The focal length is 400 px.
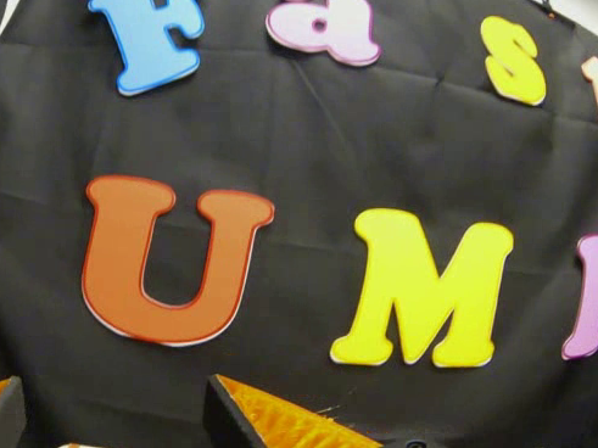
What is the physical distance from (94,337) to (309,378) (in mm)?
357

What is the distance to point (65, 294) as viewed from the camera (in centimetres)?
54.3

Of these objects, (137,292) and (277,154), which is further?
(277,154)

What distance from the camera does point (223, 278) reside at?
0.59 m

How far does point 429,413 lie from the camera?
0.60m

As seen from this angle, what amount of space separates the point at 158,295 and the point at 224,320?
11.5 cm

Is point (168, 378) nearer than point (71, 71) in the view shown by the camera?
Yes

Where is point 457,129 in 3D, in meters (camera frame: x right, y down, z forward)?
(0.315, -0.184, 0.672)

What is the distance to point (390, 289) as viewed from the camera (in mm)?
622

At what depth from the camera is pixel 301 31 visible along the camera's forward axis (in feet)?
2.23

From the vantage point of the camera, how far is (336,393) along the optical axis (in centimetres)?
58.3

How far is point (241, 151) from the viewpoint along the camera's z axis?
64.0cm

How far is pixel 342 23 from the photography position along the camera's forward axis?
69.0cm

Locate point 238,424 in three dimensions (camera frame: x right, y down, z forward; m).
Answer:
(-0.014, 0.077, 0.116)

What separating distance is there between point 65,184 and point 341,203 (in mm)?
476

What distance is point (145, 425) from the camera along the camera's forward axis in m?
0.52

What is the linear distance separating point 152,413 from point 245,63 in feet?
2.33

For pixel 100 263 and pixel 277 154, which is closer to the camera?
pixel 100 263

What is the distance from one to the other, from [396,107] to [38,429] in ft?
3.06

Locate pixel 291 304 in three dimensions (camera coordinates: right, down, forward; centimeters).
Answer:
(-0.6, 14.0, 59.7)

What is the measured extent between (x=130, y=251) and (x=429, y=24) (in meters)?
0.79
